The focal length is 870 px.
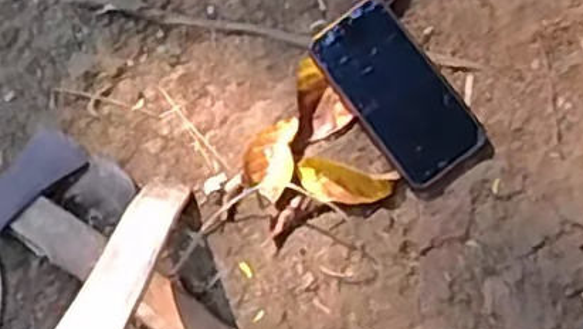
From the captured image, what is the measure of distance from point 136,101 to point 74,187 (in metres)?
0.08

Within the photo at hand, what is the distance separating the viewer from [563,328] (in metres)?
0.64

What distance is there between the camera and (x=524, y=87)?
68.6 cm

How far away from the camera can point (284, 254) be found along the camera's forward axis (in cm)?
67.5

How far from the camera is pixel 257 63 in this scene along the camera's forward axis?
27.77 inches

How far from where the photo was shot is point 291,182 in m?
0.67

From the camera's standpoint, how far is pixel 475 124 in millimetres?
677

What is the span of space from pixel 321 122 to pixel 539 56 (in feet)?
0.60

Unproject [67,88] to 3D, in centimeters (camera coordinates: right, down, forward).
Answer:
(-18.0, -6.1, 71.0)

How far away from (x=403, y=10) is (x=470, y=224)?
18.2 cm

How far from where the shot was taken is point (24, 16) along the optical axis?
2.380ft

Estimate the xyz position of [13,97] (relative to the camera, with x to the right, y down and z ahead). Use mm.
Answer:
(-223, -55, 712)

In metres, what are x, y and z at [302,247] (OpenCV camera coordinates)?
(0.009, 0.064, 0.675)

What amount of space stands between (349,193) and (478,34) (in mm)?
168

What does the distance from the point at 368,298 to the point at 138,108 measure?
9.31 inches

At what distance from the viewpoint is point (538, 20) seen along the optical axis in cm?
69.3

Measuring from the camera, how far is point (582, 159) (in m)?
0.68

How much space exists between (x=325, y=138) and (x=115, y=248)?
0.623 ft
